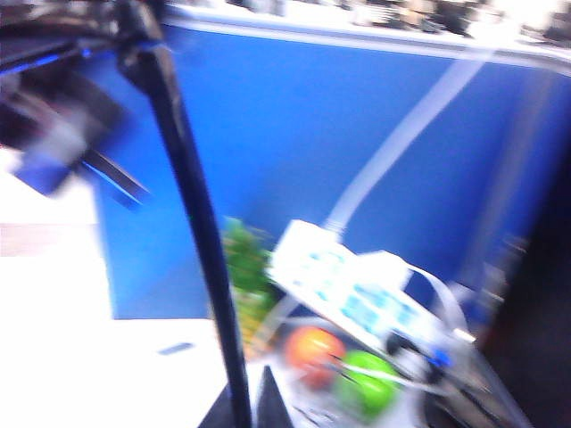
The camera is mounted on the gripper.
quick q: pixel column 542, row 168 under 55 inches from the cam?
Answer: Yep.
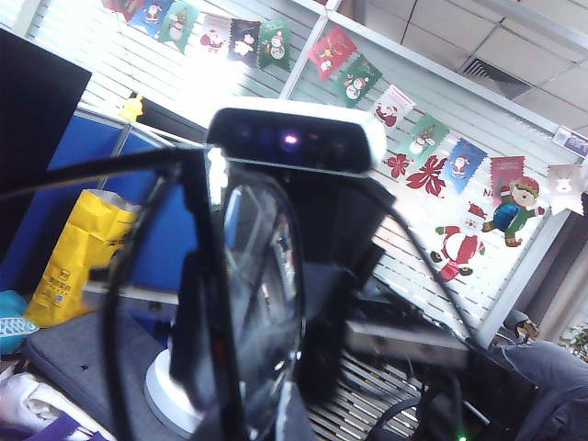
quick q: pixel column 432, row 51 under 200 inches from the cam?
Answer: Yep.
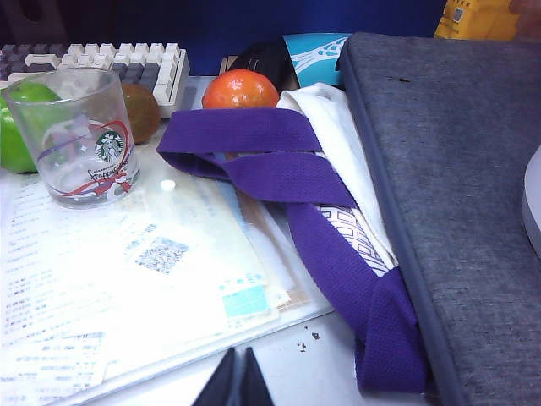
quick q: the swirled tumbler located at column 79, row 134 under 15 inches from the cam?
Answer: Yep.
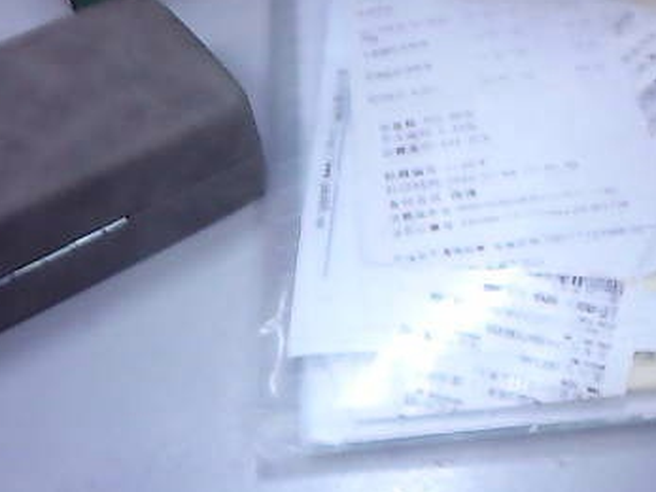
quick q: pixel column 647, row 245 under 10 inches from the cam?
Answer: Yep.
